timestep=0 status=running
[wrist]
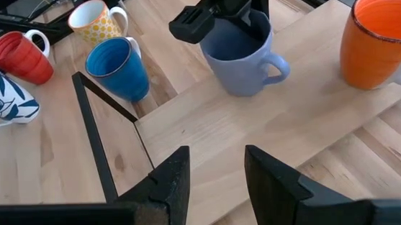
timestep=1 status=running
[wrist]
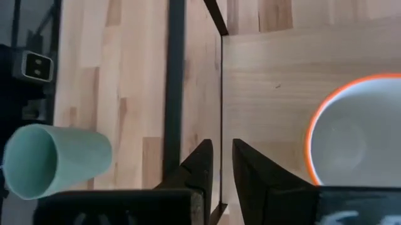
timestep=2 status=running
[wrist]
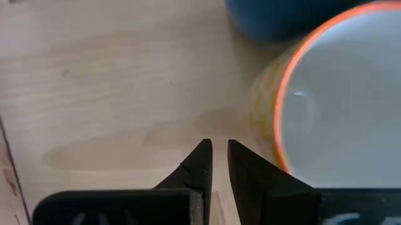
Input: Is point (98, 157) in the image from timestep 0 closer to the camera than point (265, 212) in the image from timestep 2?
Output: nope
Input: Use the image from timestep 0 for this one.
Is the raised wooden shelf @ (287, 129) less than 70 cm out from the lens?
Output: yep
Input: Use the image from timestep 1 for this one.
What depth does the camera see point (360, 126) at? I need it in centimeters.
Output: 19.8 cm
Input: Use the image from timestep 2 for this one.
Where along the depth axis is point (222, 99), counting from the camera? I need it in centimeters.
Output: 17.8 cm
